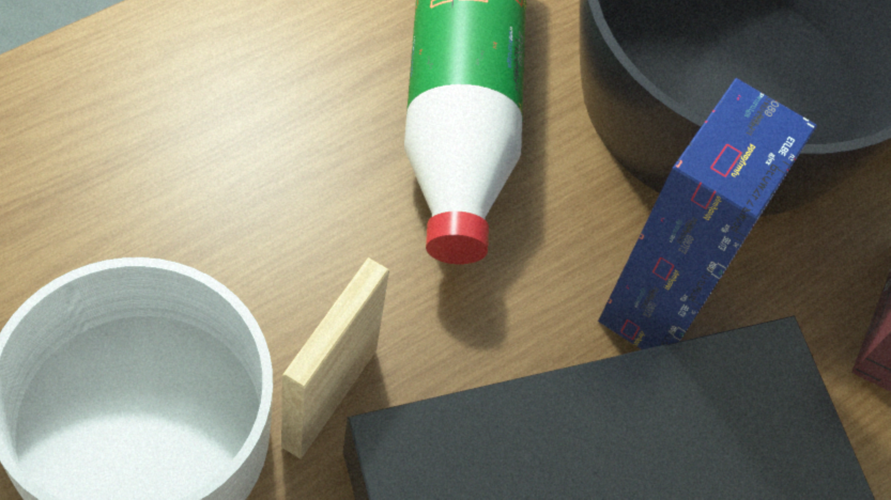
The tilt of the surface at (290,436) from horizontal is 90 deg.
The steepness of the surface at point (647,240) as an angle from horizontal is 90 deg.
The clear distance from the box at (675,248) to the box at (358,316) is 11 cm.
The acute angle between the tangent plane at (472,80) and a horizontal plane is 1 deg.
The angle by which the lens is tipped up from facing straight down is 29 deg.
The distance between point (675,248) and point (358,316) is 14 cm.
